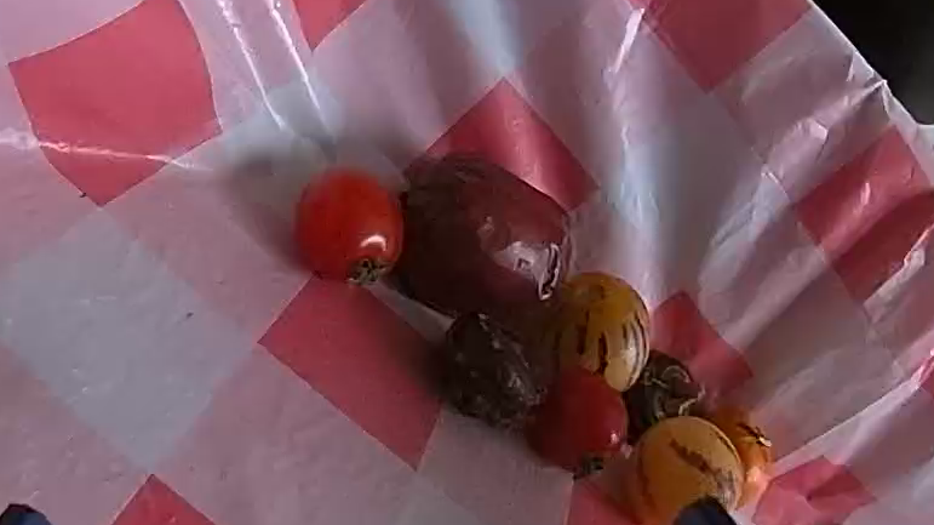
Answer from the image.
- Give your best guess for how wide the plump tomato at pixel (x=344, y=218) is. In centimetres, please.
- About 3.3 cm.
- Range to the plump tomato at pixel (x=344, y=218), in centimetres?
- About 22.0 cm.
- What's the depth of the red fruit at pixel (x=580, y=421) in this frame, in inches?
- About 9.0 in.
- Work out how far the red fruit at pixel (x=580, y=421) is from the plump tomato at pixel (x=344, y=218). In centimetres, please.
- About 9.7 cm.
